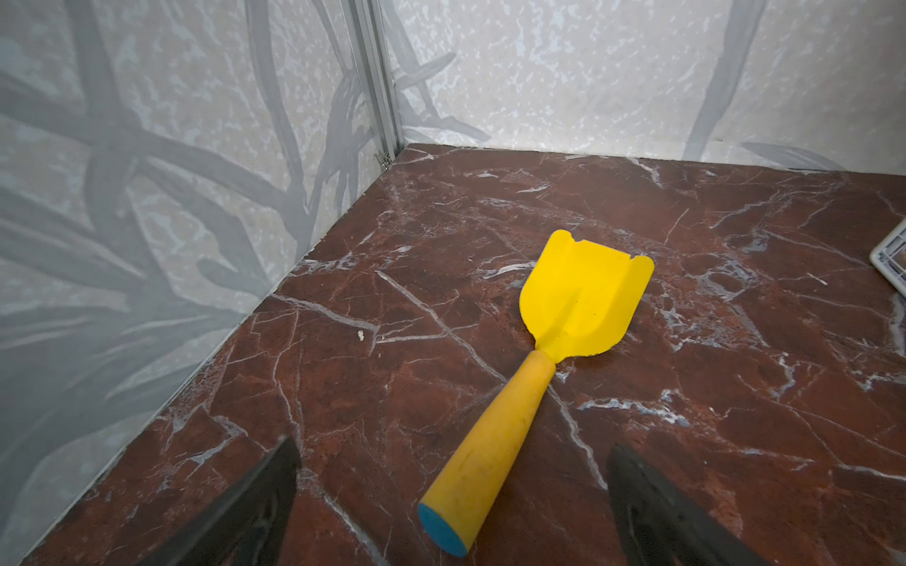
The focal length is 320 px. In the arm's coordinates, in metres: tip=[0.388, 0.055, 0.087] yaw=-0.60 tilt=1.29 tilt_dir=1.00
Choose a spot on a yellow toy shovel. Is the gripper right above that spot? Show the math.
Yellow toy shovel: pixel (583, 298)
Where the gripper would land: (460, 510)
Gap right in the image ≈ 0.085 m
Gap up in the image ≈ 0.114 m
Image right, in the arm's axes = (cos(yaw), sin(yaw)) = (cos(-0.60), sin(-0.60)) = (0.825, -0.565)
Image up, in the arm's axes = (-sin(yaw), cos(yaw)) = (0.565, 0.825)
Move = gap right · image right + gap up · image up = 0.085 · (0.825, -0.565) + 0.114 · (0.565, 0.825) = (0.135, 0.046) m
New position = tip + move = (0.388, 0.055) + (0.135, 0.046) = (0.523, 0.101) m
Distance to move = √(0.135² + 0.046²) = 0.143 m
Lined up (within 0.02 m)? 0.143 ≥ 0.02, so no
